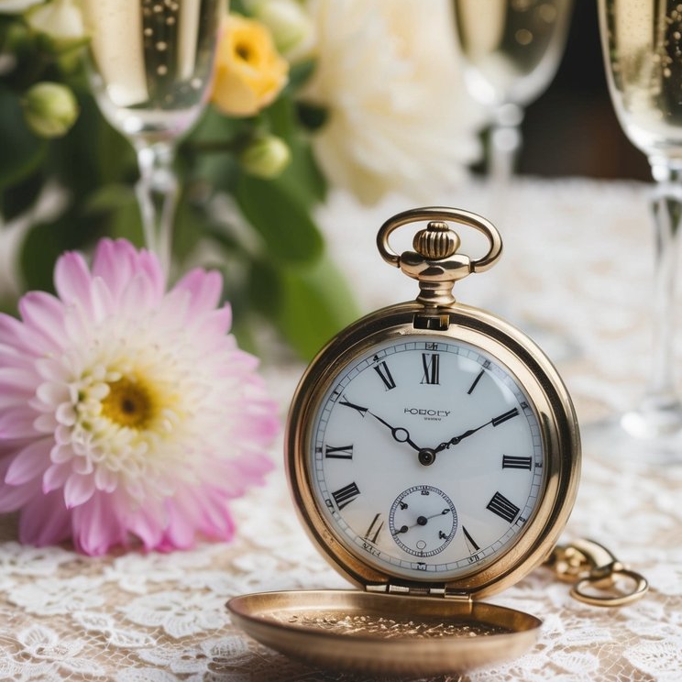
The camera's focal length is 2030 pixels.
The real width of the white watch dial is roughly 1.7 inches.
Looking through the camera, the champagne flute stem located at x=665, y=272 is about 19.5 inches away.
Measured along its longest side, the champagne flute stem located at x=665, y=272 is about 2.4 inches.
